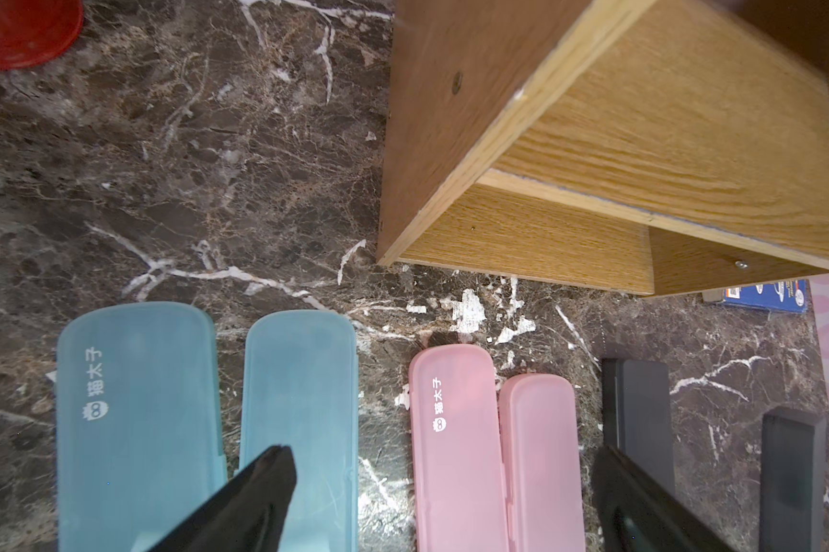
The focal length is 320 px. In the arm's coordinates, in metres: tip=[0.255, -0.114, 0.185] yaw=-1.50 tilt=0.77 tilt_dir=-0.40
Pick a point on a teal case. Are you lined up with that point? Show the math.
Teal case: pixel (300, 347)
Going straight down, the gripper lands at: (354, 397)
Gap right in the picture ≈ -0.039 m
Gap up in the picture ≈ 0.034 m
Picture right, in the arm's axes = (cos(yaw), sin(yaw)) = (cos(-1.50), sin(-1.50)) = (0.071, -0.997)
Picture up, in the arm's axes = (-sin(yaw), cos(yaw)) = (0.997, 0.071)
Move = gap right × picture right + gap up × picture up = -0.039 × (0.071, -0.997) + 0.034 × (0.997, 0.071) = (0.031, 0.041) m
Goal = tip + move = (0.255, -0.114) + (0.031, 0.041) = (0.286, -0.073) m
Distance to move = √(0.031² + 0.041²) = 0.051 m
Lined up (within 0.02 m)? 0.051 ≥ 0.02, so no
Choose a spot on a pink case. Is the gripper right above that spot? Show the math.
Pink case: pixel (460, 508)
Going straight down, the gripper lands at: (354, 397)
Gap right in the picture ≈ 0.084 m
Gap up in the picture ≈ -0.082 m
Picture right, in the arm's axes = (cos(yaw), sin(yaw)) = (cos(-1.50), sin(-1.50)) = (0.071, -0.997)
Picture up, in the arm's axes = (-sin(yaw), cos(yaw)) = (0.997, 0.071)
Move = gap right × picture right + gap up × picture up = 0.084 × (0.071, -0.997) + (-0.082) × (0.997, 0.071) = (-0.076, -0.090) m
Goal = tip + move = (0.255, -0.114) + (-0.076, -0.090) = (0.179, -0.204) m
Distance to move = √((-0.076)² + (-0.090)²) = 0.118 m
Lined up (within 0.02 m)? 0.118 ≥ 0.02, so no
